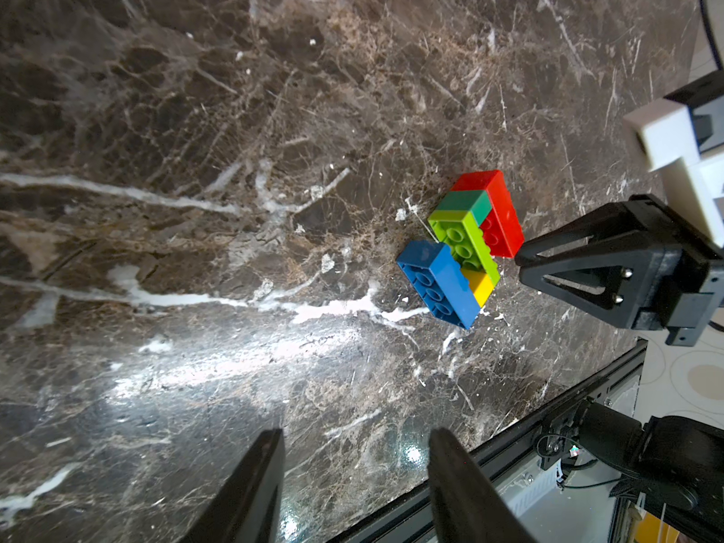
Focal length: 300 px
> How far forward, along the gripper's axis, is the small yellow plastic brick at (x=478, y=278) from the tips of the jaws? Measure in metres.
0.134 meters
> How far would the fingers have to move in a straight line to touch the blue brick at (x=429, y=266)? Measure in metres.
0.117 meters
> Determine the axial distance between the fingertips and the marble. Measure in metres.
0.080 meters
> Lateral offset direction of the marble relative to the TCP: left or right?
left
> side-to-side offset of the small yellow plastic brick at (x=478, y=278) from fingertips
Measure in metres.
right 0.090 meters
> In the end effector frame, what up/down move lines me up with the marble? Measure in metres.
up 0.066 meters
